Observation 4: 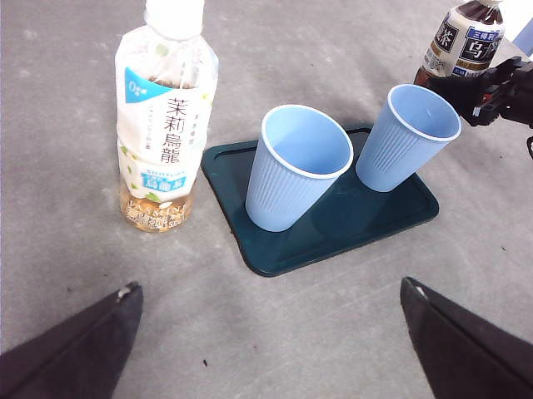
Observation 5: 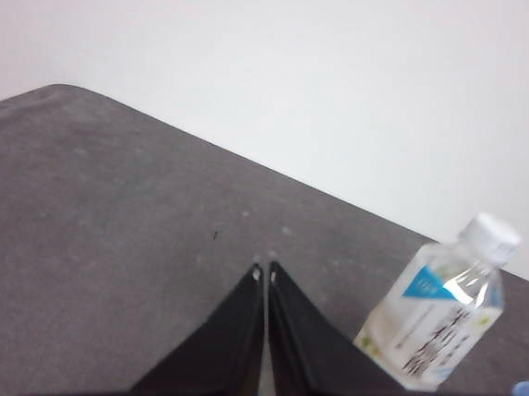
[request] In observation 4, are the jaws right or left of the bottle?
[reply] right
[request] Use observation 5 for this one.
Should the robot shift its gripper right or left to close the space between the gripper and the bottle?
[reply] right
